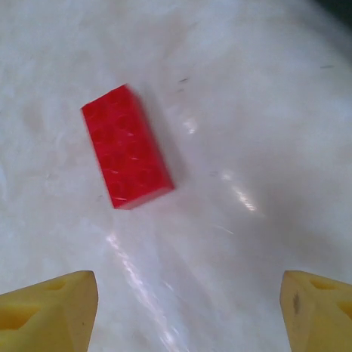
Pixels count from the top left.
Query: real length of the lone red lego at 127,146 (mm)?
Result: Probably 64mm.
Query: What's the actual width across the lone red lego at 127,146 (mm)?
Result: About 34mm, judging by the image.
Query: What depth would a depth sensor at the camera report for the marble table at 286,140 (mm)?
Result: Close to 157mm.
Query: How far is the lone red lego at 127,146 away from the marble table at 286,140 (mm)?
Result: It comes to 84mm.
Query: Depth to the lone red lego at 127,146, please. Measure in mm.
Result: It's roughly 157mm from the lens.
